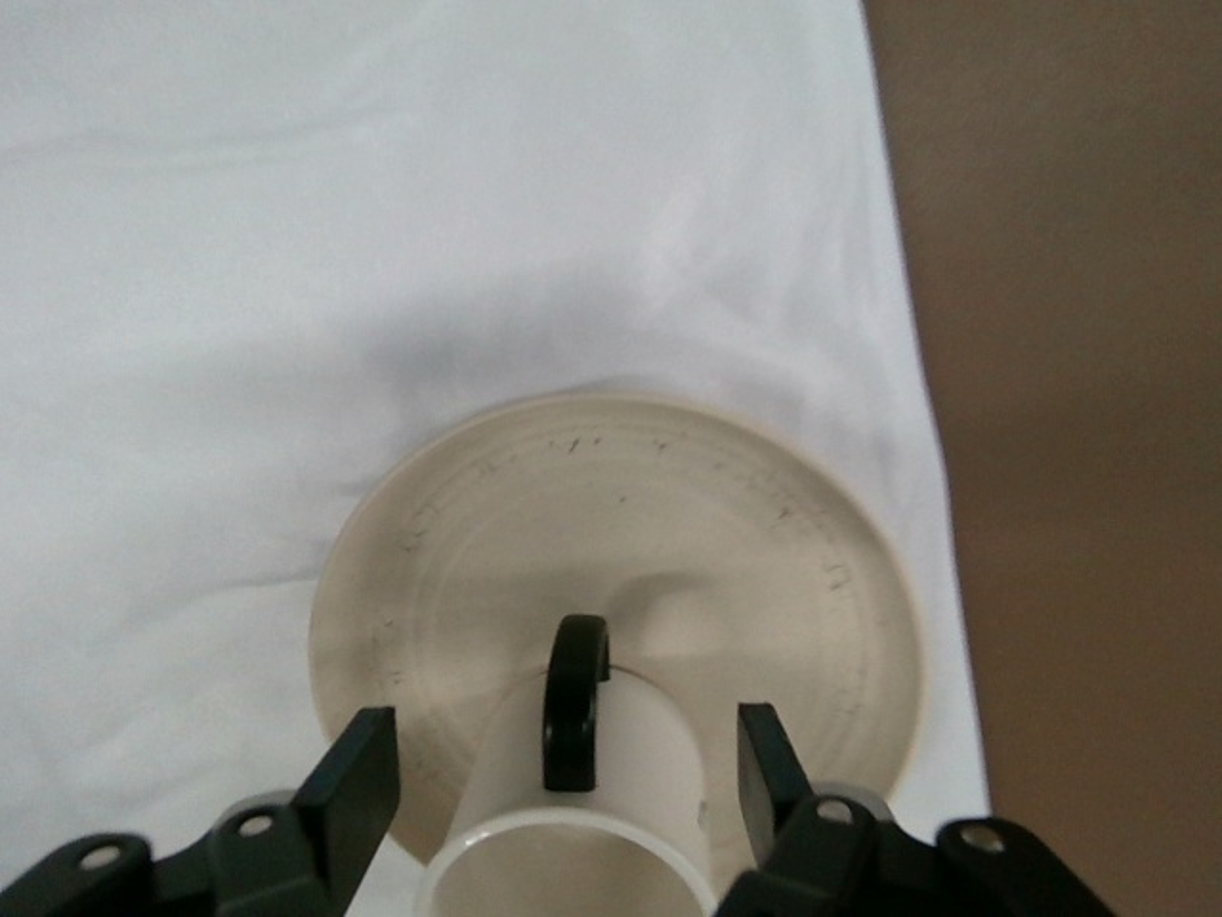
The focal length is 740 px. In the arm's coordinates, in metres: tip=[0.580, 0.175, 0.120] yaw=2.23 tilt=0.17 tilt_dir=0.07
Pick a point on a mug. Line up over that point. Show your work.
Mug: at (650, 763)
Spot straight below the gripper: (612, 544)
Gap right in the image ≈ 0.015 m
Gap up in the image ≈ -0.060 m
Image right, in the arm's axes = (cos(yaw), sin(yaw)) = (cos(2.23), sin(2.23)) = (-0.612, 0.790)
Image up, in the arm's axes = (-sin(yaw), cos(yaw)) = (-0.790, -0.612)
Move = gap right * image right + gap up * image up = 0.015 * (-0.612, 0.790) + (-0.060) * (-0.790, -0.612) = (0.038, 0.049) m
Goal = tip + move = (0.580, 0.175) + (0.038, 0.049) = (0.618, 0.224) m
Distance to move = sqrt(0.038^2 + 0.049^2) = 0.062 m
Lined up before the move (within 0.02 m)? 0.062 >= 0.02, so no
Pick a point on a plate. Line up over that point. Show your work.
Plate: at (631, 499)
Spot straight below the gripper: (612, 544)
Gap right in the image ≈ 0.006 m
Gap up in the image ≈ 0.018 m
Image right, in the arm's axes = (cos(yaw), sin(yaw)) = (cos(2.23), sin(2.23)) = (-0.612, 0.790)
Image up, in the arm's axes = (-sin(yaw), cos(yaw)) = (-0.790, -0.612)
Move = gap right * image right + gap up * image up = 0.006 * (-0.612, 0.790) + 0.018 * (-0.790, -0.612) = (-0.018, -0.006) m
Goal = tip + move = (0.580, 0.175) + (-0.018, -0.006) = (0.562, 0.169) m
Distance to move = sqrt((-0.018)^2 + (-0.006)^2) = 0.019 m
Lined up before the move (within 0.02 m)? 0.019 < 0.02, so yes
